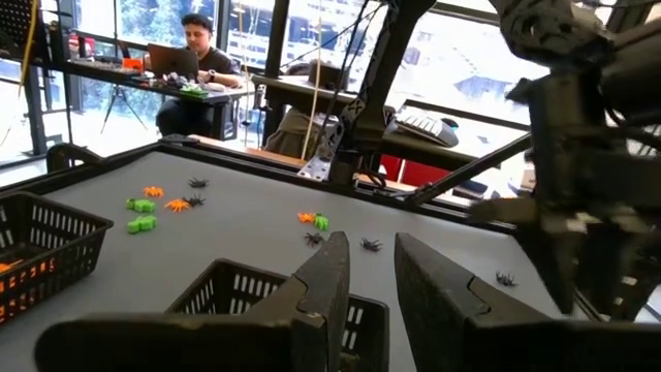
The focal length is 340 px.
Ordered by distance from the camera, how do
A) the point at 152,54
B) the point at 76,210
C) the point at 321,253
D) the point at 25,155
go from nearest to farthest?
the point at 321,253 < the point at 76,210 < the point at 152,54 < the point at 25,155

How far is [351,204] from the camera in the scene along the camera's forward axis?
24.08 inches

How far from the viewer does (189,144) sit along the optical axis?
2.297 feet

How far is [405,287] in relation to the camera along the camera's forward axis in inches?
3.56

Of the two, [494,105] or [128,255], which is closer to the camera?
[128,255]

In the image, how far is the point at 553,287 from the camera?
284mm

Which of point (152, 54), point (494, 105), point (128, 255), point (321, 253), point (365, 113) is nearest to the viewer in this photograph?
point (321, 253)

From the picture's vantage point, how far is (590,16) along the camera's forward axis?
0.949ft

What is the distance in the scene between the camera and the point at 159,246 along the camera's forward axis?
0.384 metres

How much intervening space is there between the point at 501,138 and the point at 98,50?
11.150 ft

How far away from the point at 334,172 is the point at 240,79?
211.0 cm

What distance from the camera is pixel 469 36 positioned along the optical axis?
2943 millimetres

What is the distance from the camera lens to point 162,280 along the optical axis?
333 mm

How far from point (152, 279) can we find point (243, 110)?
8.236ft

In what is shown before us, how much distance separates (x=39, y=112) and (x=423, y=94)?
3.102m

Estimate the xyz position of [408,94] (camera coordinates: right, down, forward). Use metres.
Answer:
(0.714, -0.907, 3.192)

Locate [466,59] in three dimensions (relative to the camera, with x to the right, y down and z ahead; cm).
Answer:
(120.1, -117.9, 301.5)

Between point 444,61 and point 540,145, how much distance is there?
3.091 metres

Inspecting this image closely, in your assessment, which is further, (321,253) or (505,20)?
(505,20)

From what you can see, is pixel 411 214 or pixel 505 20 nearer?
pixel 505 20

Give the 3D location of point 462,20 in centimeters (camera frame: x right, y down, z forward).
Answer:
(112.5, -148.4, 290.8)

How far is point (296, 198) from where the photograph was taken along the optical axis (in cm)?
58.5

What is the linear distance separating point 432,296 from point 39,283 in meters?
0.330
